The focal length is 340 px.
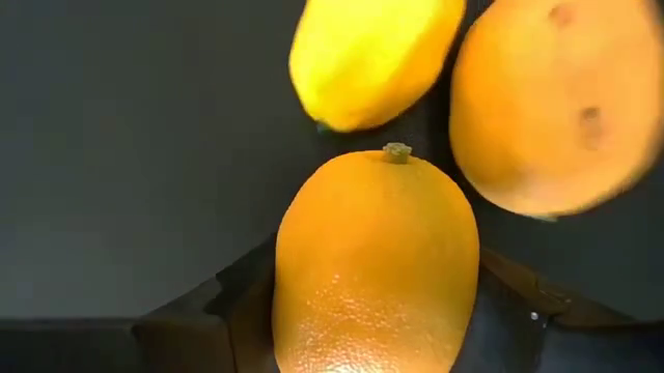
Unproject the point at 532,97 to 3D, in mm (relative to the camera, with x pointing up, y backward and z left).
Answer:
(25, -91, -54)

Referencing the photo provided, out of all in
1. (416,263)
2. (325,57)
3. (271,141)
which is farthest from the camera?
(271,141)

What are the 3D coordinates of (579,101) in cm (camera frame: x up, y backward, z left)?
(2.3, -8.7, -6.4)

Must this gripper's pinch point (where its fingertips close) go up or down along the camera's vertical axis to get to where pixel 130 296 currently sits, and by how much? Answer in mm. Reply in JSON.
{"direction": "down", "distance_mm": 31}

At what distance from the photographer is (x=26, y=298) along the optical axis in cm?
15.9

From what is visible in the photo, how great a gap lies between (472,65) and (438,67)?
10mm

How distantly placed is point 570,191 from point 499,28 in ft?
0.167

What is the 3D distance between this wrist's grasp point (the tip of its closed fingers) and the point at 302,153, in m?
0.056

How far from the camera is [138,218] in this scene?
0.503 feet

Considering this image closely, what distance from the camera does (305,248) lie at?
3.01 inches

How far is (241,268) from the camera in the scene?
0.262ft

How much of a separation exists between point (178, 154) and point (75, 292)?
0.083 meters

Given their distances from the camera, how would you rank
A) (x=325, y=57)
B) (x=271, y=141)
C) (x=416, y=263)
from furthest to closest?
1. (x=271, y=141)
2. (x=325, y=57)
3. (x=416, y=263)

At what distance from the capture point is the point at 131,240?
15.4 cm

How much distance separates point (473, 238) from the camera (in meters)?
0.081

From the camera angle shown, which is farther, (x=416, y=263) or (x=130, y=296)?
(x=130, y=296)

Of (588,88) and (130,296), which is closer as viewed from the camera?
(588,88)

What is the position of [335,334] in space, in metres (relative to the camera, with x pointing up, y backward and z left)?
(-0.031, -0.073, 0.000)

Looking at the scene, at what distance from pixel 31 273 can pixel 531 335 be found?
0.206 metres

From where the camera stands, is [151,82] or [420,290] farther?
[151,82]

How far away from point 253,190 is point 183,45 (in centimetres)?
7.2

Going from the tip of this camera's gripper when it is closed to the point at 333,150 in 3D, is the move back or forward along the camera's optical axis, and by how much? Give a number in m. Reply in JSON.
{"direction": "forward", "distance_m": 0.034}

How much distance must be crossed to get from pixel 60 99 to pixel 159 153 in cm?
5.4

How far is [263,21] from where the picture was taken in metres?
0.146

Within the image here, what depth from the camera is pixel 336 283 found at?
72 millimetres

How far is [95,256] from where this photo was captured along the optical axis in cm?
15.6

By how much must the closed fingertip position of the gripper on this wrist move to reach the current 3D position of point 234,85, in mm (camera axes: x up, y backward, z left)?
(65, -38, 54)
